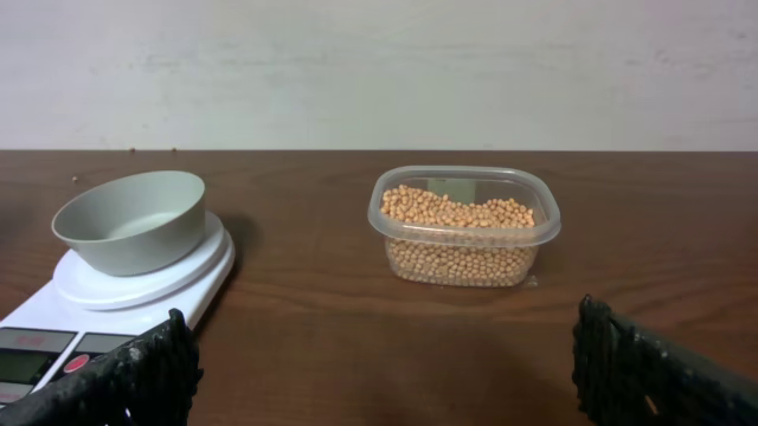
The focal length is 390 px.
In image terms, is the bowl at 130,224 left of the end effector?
yes

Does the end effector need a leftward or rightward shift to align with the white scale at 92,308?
left

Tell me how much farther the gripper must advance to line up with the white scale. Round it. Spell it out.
seventeen centimetres

